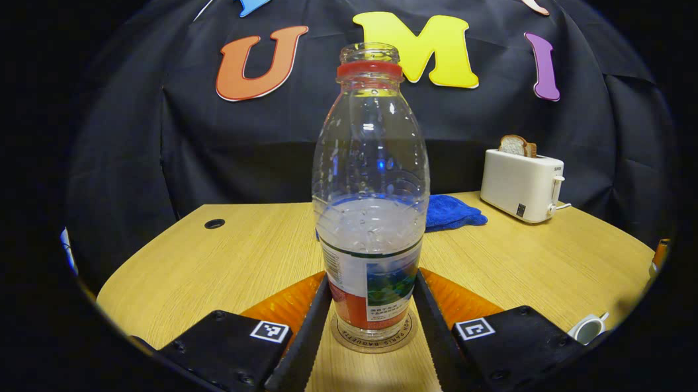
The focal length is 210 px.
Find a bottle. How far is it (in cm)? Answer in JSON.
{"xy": [371, 160], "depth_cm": 8.4}
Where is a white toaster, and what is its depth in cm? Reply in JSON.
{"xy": [521, 178], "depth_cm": 37.8}
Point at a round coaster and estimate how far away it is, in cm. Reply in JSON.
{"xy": [359, 346], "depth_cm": 13.3}
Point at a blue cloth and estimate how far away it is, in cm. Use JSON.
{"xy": [450, 213], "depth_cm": 39.1}
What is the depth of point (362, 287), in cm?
10.0
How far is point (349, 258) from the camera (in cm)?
9.5
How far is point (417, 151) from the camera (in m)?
0.092
